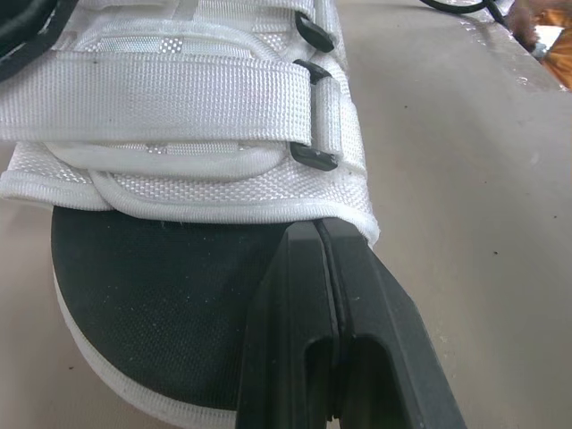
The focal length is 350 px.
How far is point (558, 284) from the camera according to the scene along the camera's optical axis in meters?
0.116

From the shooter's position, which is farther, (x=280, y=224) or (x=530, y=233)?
(x=530, y=233)

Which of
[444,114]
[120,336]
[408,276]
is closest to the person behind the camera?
[120,336]

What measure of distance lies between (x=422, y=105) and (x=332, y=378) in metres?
0.168

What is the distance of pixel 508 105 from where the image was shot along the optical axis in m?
0.193

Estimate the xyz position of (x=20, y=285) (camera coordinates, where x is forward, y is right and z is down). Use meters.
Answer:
(0.111, -0.086, 0.024)

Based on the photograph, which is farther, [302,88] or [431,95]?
[431,95]

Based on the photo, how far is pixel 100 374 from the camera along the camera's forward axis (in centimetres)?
8.3

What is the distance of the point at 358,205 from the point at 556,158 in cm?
12.5

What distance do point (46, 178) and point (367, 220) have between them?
0.285 ft

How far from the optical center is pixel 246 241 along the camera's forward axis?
9.2 cm

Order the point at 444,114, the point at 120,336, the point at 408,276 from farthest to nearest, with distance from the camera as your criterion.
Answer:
the point at 444,114, the point at 408,276, the point at 120,336

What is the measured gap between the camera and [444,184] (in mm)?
148

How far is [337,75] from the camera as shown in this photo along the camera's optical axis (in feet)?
0.358

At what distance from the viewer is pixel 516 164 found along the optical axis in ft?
0.519

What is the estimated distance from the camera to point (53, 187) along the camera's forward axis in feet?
0.301

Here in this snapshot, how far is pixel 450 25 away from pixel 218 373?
11.77 inches

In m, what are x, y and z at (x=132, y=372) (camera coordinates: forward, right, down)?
(0.078, -0.035, 0.036)

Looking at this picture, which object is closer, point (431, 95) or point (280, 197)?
point (280, 197)

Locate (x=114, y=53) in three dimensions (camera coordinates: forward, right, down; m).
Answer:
(0.091, -0.045, -0.041)

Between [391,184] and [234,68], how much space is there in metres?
0.084

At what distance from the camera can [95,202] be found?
0.306 feet
